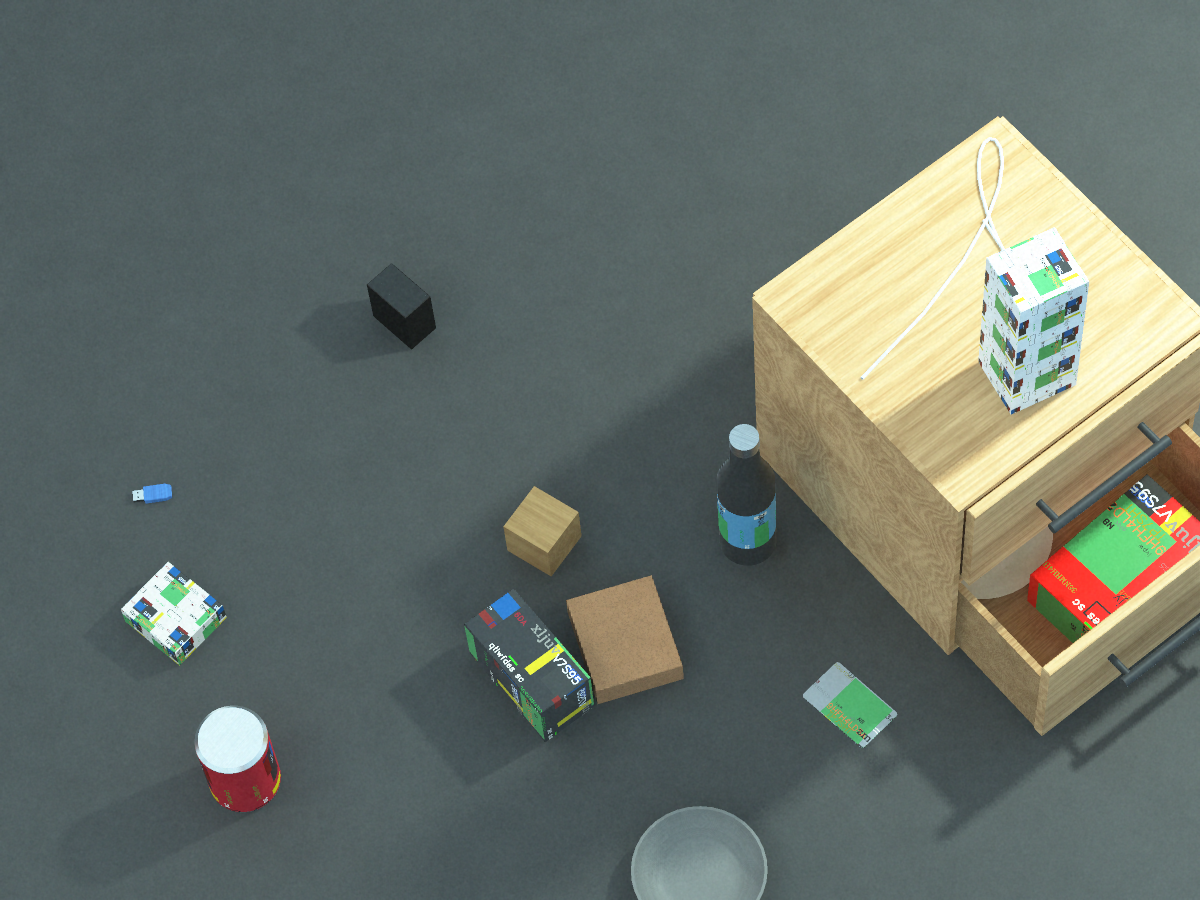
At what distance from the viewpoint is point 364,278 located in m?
4.10

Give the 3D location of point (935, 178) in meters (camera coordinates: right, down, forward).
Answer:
(0.336, -0.272, 3.739)

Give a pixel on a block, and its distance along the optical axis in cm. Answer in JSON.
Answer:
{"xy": [542, 531], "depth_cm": 388.2}

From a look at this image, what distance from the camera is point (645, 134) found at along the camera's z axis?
4169 millimetres

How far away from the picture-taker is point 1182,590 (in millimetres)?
3753

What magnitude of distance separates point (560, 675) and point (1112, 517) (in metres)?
0.59

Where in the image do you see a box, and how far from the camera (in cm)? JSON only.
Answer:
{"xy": [1113, 558], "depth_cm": 381.4}

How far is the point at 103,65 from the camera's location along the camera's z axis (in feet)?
13.94

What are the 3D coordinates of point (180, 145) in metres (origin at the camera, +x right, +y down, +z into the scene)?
(-0.472, -0.342, 4.194)

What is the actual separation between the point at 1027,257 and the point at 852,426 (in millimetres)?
300

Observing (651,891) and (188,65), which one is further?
(188,65)

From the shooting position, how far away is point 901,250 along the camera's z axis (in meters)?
3.70

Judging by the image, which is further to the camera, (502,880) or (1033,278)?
(502,880)

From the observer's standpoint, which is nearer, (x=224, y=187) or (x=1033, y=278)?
(x=1033, y=278)

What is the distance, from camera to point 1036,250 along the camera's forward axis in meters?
3.46

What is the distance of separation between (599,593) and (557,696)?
146 millimetres

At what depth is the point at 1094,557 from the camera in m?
3.82

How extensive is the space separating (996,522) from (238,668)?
2.699ft

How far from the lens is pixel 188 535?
3.96 meters
